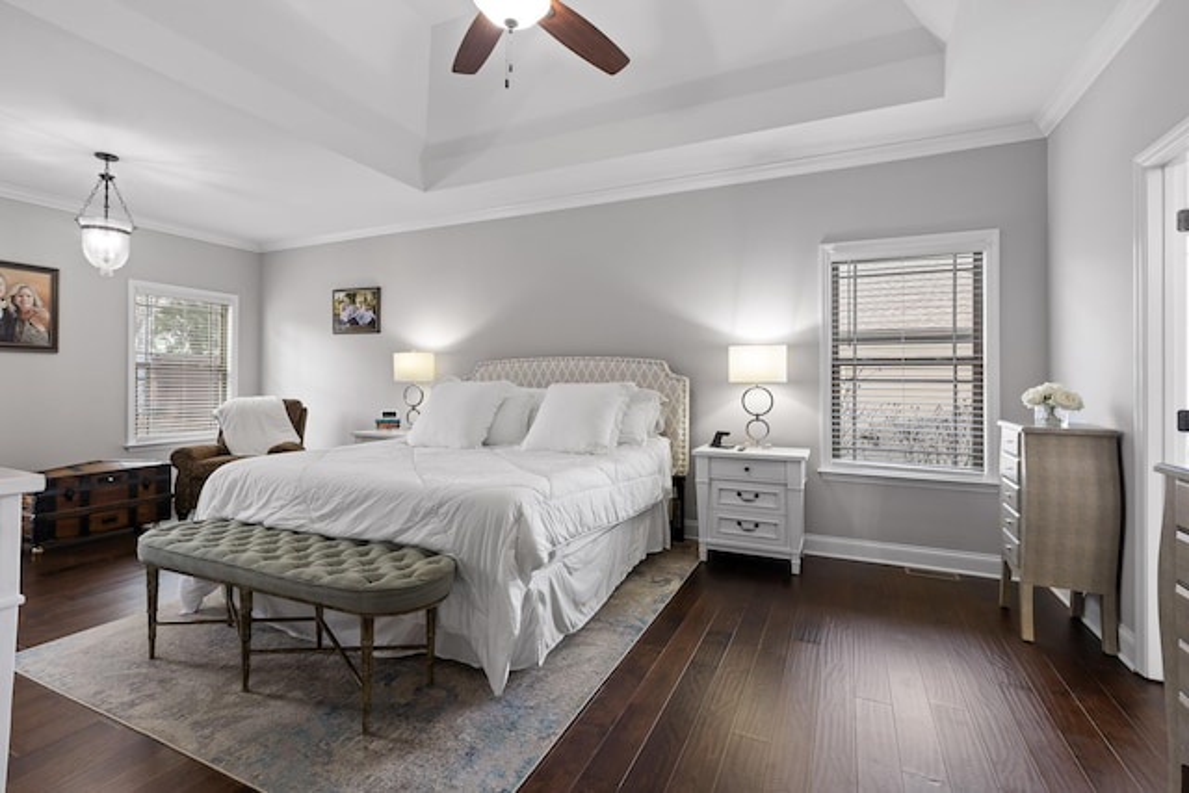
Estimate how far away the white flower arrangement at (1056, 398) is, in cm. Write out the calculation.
Endpoints: (1021, 395), (1083, 400)
Physical span ≈ 28.9 cm
Span in pixels = √((1083 − 1021)² + (400 − 395)²) = 62 px
Focal length ≈ 570 px
Distance from the camera = focal length × physical span / span in pixels = 570 × 28.9 / 62 = 265.7 cm
